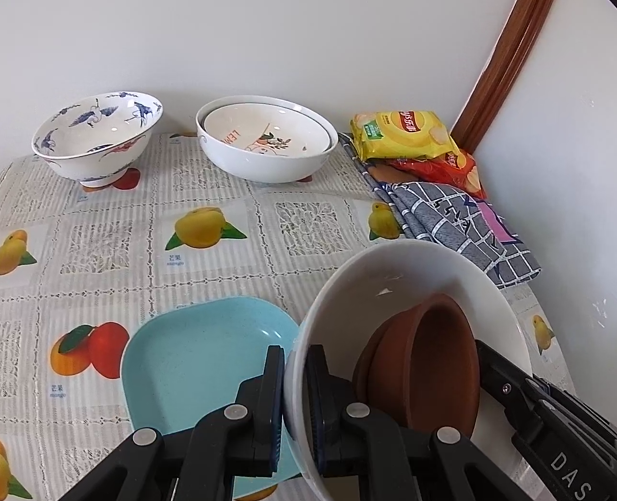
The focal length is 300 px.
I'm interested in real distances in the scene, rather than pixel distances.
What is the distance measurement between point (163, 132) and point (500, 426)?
0.551 meters

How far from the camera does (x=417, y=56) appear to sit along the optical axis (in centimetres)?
47.7

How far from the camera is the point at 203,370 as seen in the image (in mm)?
210

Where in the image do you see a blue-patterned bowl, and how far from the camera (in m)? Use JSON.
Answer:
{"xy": [97, 133], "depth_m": 0.332}

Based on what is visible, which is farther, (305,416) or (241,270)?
(241,270)

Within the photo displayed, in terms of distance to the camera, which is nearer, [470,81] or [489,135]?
[470,81]

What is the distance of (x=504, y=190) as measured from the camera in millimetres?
600

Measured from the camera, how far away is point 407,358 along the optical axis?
0.084 meters

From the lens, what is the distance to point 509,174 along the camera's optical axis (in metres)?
0.578

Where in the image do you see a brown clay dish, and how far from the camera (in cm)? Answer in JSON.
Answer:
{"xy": [433, 358], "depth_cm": 12.3}

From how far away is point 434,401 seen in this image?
0.112 metres

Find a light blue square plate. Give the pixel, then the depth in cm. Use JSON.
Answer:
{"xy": [198, 358], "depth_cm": 21.3}

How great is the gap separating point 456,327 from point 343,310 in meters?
0.057

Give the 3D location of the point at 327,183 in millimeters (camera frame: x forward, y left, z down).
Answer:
(435, -29, -100)

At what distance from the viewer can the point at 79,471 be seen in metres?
0.125

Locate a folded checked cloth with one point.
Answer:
[452, 219]

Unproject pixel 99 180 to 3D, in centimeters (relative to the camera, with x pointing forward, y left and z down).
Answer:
(30.4, 26.5, -9.8)

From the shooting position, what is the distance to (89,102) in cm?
30.7

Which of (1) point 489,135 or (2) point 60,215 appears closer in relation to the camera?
(2) point 60,215

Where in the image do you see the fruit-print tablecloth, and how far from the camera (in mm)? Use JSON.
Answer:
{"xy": [73, 253], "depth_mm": 242}

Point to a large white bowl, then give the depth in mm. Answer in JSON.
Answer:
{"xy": [399, 282], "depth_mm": 131}

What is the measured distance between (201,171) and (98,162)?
14.8cm

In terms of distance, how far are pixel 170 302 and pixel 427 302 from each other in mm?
226
